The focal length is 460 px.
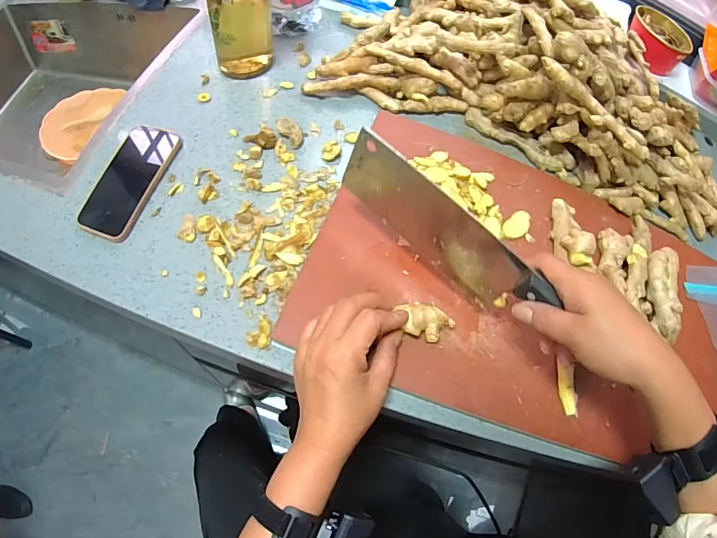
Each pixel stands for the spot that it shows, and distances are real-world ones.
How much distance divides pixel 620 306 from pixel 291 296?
288mm

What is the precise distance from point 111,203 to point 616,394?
57.5 centimetres

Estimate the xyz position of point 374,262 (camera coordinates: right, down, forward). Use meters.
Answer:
(0.016, -0.007, 0.449)

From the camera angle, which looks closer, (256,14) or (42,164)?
(256,14)

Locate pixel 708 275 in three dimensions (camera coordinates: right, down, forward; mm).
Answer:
(459, 2, 478)

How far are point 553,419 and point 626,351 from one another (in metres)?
0.143

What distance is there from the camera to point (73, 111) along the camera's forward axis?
2.524 feet

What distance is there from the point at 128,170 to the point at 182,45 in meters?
0.240

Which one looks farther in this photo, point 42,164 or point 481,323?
point 42,164

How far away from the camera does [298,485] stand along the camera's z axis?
1.124ft

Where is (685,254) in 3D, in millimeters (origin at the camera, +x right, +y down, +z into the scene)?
(417, -23, 482)

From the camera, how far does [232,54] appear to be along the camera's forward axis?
1.705 ft

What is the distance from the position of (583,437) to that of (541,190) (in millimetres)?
278

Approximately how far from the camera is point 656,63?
0.558 m

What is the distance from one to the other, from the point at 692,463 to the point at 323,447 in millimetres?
302

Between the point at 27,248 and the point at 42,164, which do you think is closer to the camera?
the point at 27,248

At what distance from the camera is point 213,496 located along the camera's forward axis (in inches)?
23.38

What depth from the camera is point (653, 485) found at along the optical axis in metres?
0.263

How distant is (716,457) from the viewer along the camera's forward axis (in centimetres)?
25.2

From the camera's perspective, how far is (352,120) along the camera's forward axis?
1.797 feet

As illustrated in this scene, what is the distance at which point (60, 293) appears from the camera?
1165mm
